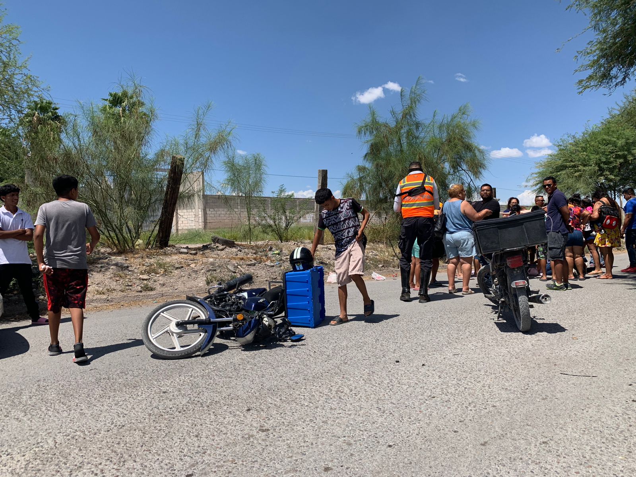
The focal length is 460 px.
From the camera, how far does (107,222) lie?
11750mm

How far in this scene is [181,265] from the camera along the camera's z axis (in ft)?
35.8

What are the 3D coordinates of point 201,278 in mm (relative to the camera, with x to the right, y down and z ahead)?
(-2591, 890, 10188)

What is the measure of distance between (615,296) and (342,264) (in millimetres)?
4595

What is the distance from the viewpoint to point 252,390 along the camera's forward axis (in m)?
3.70

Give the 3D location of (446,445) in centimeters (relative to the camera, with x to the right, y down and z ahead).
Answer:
(77, 125, 275)

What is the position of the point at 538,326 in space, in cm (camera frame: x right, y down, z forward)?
(265, 105, 550)

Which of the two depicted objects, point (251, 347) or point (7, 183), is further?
point (7, 183)

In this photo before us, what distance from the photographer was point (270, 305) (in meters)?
5.37

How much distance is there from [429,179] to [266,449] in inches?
211

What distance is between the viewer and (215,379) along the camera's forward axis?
12.9 ft

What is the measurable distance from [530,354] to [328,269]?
28.1ft

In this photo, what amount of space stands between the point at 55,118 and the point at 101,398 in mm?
11027

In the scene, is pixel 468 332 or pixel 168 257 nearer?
pixel 468 332

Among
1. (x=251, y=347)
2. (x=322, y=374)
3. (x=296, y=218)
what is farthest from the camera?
(x=296, y=218)

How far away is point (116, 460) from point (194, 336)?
270cm

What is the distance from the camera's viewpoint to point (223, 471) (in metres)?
2.53

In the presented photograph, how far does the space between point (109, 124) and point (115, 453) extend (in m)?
10.8

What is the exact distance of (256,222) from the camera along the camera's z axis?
54.9 feet

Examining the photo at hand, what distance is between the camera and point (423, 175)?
720 cm

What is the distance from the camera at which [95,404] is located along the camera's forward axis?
3.48 meters

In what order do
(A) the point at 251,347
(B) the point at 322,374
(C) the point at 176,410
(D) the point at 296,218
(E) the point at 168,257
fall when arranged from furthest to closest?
1. (D) the point at 296,218
2. (E) the point at 168,257
3. (A) the point at 251,347
4. (B) the point at 322,374
5. (C) the point at 176,410

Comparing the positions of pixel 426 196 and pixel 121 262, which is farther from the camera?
pixel 121 262
